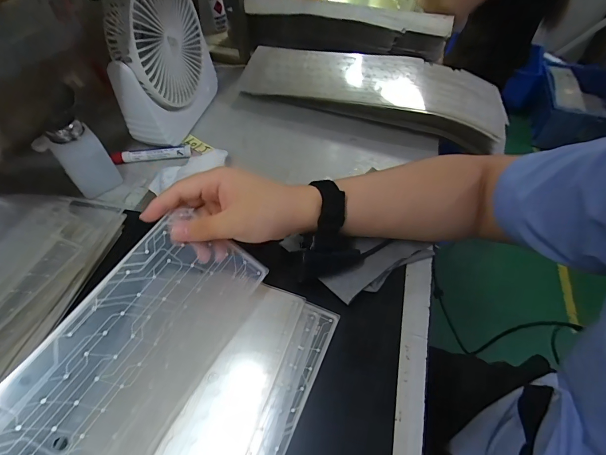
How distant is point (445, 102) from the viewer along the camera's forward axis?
50.4cm

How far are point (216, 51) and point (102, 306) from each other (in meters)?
0.641

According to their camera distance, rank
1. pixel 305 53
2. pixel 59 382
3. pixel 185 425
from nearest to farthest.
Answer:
pixel 59 382
pixel 185 425
pixel 305 53

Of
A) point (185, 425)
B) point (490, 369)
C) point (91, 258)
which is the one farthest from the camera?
point (490, 369)

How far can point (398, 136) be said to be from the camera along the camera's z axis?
52.2 cm

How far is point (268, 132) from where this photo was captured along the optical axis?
0.545m

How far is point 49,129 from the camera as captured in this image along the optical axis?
1.249 ft

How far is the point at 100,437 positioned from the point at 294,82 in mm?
518

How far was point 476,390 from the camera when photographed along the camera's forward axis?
519 mm

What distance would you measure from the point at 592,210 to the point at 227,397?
0.335 metres

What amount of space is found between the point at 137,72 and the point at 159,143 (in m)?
0.105

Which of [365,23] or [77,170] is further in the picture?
[365,23]

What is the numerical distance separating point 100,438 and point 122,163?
0.372 meters

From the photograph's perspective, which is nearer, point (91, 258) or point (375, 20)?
point (91, 258)

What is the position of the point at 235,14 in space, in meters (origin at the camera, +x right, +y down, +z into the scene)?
(-0.137, -0.429, 0.664)

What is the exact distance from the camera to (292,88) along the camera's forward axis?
542mm

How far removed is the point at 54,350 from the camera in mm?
252

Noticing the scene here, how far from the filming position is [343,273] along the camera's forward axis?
0.361m

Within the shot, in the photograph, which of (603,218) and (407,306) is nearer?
(603,218)

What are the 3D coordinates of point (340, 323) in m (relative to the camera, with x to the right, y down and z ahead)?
(0.038, 0.097, 0.332)

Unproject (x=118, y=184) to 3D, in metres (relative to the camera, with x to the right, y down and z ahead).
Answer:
(-0.256, -0.060, 0.457)

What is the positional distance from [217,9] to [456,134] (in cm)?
61.7

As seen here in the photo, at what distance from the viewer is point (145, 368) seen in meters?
0.272
